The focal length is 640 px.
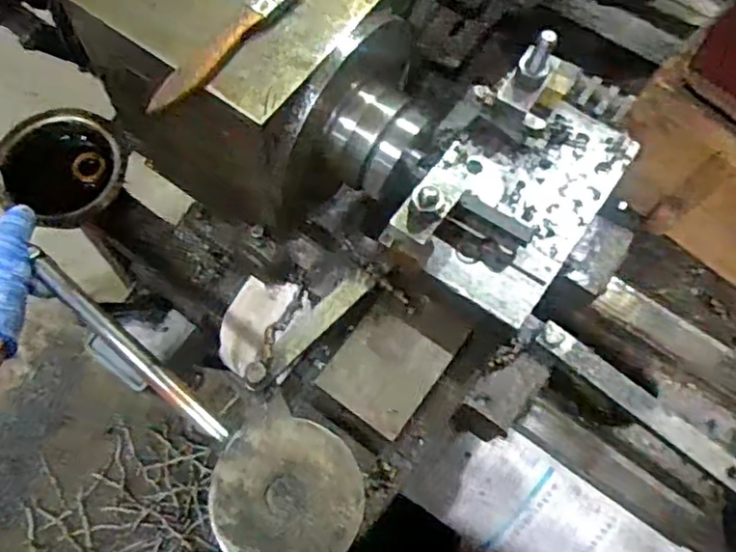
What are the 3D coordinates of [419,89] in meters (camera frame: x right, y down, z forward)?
(0.054, -0.205, 0.711)

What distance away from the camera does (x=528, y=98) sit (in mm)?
462

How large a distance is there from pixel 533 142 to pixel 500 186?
44 mm

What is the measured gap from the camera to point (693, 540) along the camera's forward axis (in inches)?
19.04

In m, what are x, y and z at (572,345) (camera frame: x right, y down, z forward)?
(0.146, 0.051, 0.479)

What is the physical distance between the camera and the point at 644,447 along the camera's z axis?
0.512 metres

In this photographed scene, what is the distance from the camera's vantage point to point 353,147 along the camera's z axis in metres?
0.424

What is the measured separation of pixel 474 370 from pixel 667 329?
0.168 metres

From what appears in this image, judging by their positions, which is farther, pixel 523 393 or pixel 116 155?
pixel 116 155

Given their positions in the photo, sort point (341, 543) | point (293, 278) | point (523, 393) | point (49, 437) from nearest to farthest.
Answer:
point (341, 543) < point (523, 393) < point (293, 278) < point (49, 437)

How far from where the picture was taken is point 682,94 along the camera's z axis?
558 millimetres

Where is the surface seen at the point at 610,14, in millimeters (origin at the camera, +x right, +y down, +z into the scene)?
(289, -315, 804)

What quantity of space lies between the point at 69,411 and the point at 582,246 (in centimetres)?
110.8

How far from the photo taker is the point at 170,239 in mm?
662

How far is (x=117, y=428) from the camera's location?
1273 millimetres

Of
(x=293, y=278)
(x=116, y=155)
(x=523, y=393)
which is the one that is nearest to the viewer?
(x=523, y=393)

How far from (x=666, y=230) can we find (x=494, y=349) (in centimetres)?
28.4

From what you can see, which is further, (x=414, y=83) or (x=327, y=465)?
(x=414, y=83)

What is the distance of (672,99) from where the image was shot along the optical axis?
0.570 m

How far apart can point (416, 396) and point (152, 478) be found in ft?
3.190

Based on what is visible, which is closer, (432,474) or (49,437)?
(432,474)

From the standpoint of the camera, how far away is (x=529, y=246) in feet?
1.499

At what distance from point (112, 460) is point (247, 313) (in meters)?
0.802
